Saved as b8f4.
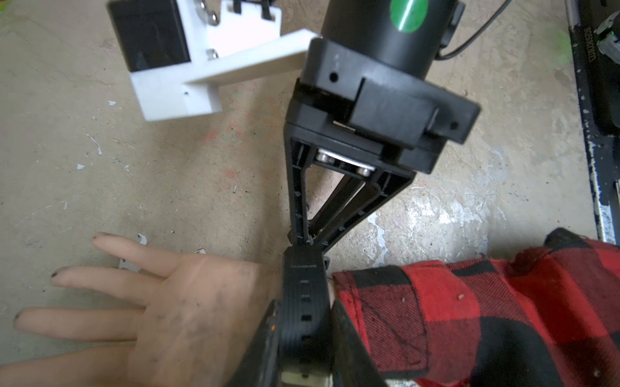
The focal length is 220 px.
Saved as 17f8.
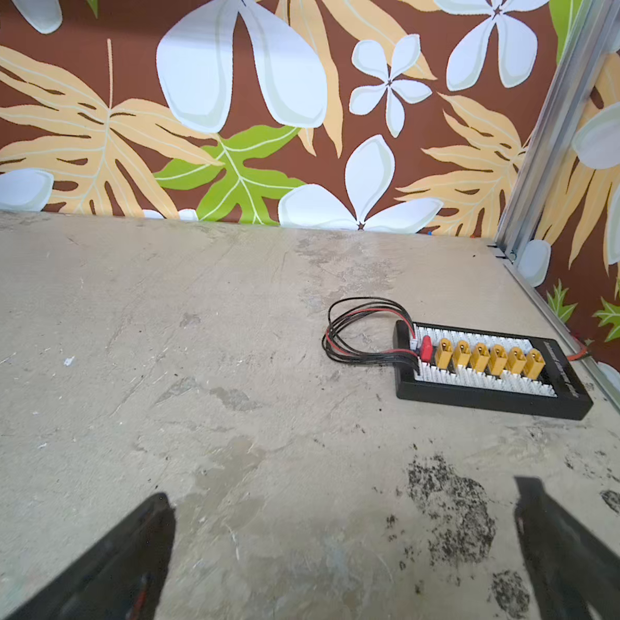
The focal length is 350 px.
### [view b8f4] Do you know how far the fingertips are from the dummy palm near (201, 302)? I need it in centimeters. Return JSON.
{"value_cm": 7.4}

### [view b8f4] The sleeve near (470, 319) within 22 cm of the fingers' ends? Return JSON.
{"value": true}

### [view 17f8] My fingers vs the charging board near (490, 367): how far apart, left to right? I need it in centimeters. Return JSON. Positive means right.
{"right_cm": 11.2}

